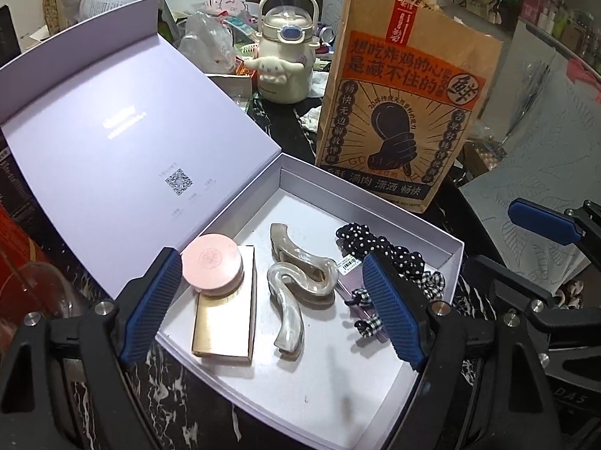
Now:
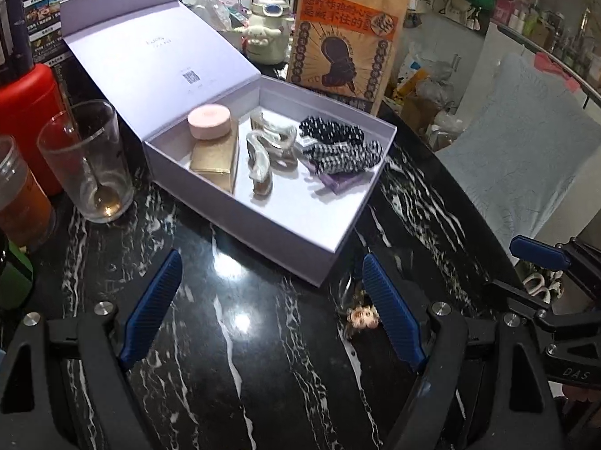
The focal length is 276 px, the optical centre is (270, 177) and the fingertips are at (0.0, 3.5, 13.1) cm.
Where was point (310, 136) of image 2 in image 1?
[353, 256]
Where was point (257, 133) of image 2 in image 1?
[283, 270]
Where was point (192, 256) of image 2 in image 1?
[212, 434]
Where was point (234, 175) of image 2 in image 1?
[252, 332]
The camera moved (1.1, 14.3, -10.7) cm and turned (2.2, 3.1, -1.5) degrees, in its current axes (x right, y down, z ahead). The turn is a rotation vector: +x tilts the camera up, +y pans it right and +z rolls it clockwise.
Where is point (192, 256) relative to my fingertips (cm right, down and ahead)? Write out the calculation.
Match in image 1: (212, 434)
Lens distortion: too large to triangulate
Depth by eye ≈ 24.7 cm
Right of the camera ≈ -7.3 cm
Down from the camera ≈ 7.5 cm
From the fingertips = (right, down, depth) − fingertips = (-7.3, 7.5, 24.7) − (0.0, 3.5, 13.1) = (-7.3, 4.0, 11.6) cm
Is that point where the fingertips would close? no
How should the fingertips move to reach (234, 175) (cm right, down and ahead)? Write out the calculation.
Match in image 1: (252, 332)
Lens distortion: too large to triangulate
Depth by eye ≈ 30.7 cm
Right of the camera = (x − centre x) × depth / focal length = (234 − 270) × 30.7 / 276 = -4.0 cm
Down from the camera = (y − centre y) × depth / focal length = (175 − 177) × 30.7 / 276 = -0.2 cm
From the fingertips = (right, down, depth) − fingertips = (-4.0, -0.2, 30.7) − (0.0, 3.5, 13.1) = (-4.0, -3.7, 17.6) cm
Is that point where the fingertips would close? no
